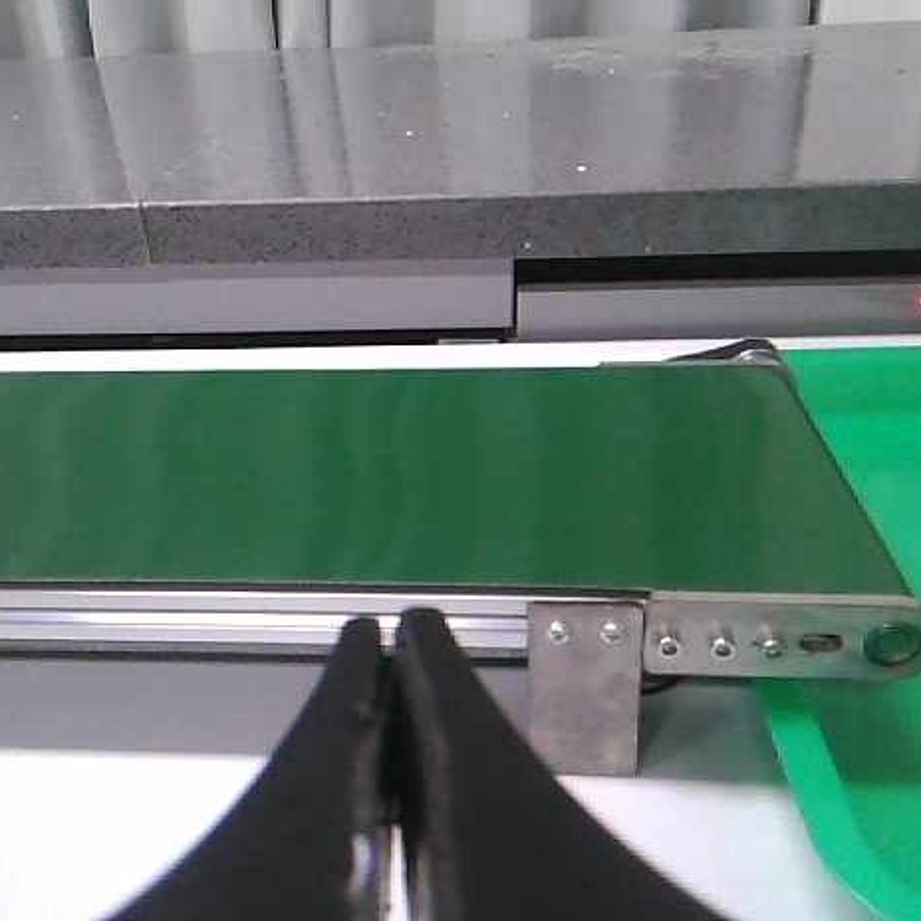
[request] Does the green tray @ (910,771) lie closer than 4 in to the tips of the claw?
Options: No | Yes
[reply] No
